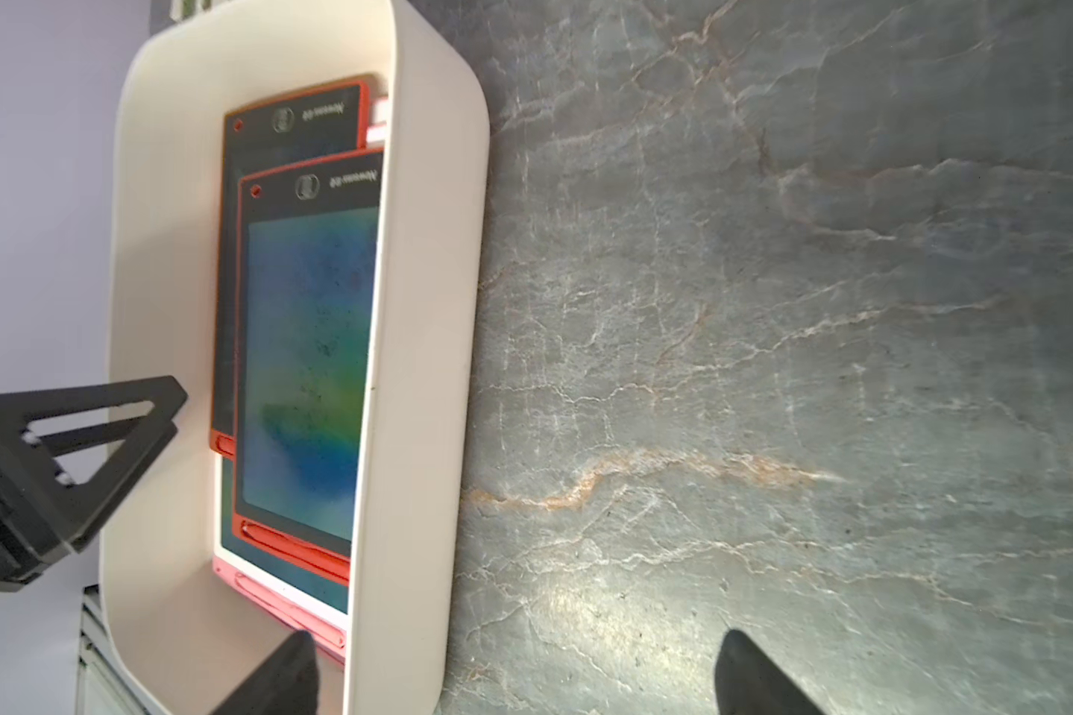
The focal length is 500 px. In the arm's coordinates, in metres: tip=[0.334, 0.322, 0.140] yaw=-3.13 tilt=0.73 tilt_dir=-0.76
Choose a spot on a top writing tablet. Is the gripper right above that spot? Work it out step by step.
Top writing tablet: pixel (308, 362)
Where the gripper would land: (688, 518)
Gap right in the picture ≈ -0.213 m
Gap up in the picture ≈ 0.062 m
Picture right, in the arm's axes = (cos(yaw), sin(yaw)) = (cos(-3.13), sin(-3.13)) = (-1.000, -0.012)
Picture up, in the arm's axes = (-sin(yaw), cos(yaw)) = (0.012, -1.000)
Move = gap right · picture right + gap up · picture up = -0.213 · (-1.000, -0.012) + 0.062 · (0.012, -1.000) = (0.214, -0.059) m
Target = tip + move = (0.334, 0.322) + (0.214, -0.059) = (0.548, 0.263) m
Distance to move = √(0.214² + (-0.059)²) = 0.222 m
Lined up (within 0.02 m)? 0.222 ≥ 0.02, so no
